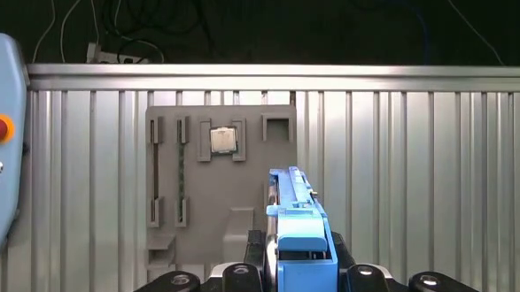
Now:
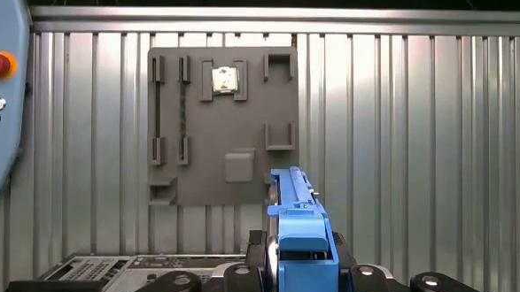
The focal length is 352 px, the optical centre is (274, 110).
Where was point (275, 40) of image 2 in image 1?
[274, 98]
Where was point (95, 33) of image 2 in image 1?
[92, 91]
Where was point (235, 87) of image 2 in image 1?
[233, 147]
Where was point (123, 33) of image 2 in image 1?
[121, 91]
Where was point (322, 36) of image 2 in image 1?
[321, 93]
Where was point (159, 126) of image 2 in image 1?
[158, 187]
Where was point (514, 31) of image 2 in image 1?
[512, 86]
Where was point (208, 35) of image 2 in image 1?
[206, 93]
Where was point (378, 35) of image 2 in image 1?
[377, 92]
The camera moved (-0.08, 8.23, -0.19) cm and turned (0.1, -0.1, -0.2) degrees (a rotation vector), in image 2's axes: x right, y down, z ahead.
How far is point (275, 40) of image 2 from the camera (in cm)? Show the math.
Match in image 1: (274, 98)
Lens distortion: small
With the camera's turn undone = (274, 98) rotated by (-0.1, 0.1, 0.2) degrees = (275, 99)
Parallax in y = 99 - 40 = 59 px
Pixels from centre = 99 - 110 = -11 px
Depth = (focal length * move down - pixels from centre * move ahead) / parallax = (352 * 8.23 - (-11) * (-0.19)) / 59 = (2896.96 - 2.09) / 59 = 2894.87 / 59 = 49.1 cm
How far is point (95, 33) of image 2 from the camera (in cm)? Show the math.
Match in image 1: (92, 91)
Lens distortion: small
With the camera's turn undone = (92, 91) rotated by (-0.1, 0.1, 0.2) degrees = (93, 91)
Parallax in y = 91 - 33 = 58 px
Pixels from centre = 91 - 110 = -19 px
Depth = (focal length * move down - pixels from centre * move ahead) / parallax = (352 * 8.23 - (-19) * (-0.19)) / 58 = (2896.96 - 3.61) / 58 = 2893.35 / 58 = 49.9 cm
